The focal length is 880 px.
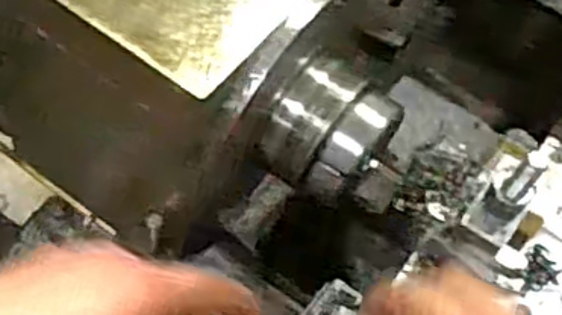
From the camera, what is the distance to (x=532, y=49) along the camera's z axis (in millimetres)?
1508

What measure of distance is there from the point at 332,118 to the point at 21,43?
17.7cm

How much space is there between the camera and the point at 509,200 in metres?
0.463

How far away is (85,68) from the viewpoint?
18.34 inches

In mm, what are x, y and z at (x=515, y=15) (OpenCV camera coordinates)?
(377, -229, 1503)

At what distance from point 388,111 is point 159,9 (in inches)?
5.32

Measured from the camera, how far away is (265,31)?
1.442 feet

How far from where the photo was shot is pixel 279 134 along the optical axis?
18.86 inches

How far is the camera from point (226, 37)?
16.94 inches

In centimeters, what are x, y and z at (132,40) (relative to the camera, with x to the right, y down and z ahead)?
(-7.1, -5.6, 41.6)

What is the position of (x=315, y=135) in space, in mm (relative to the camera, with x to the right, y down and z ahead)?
(17, -11, 470)

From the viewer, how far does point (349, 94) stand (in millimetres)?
478

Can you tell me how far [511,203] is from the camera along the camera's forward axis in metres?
0.464

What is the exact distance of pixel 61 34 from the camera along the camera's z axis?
0.458 metres
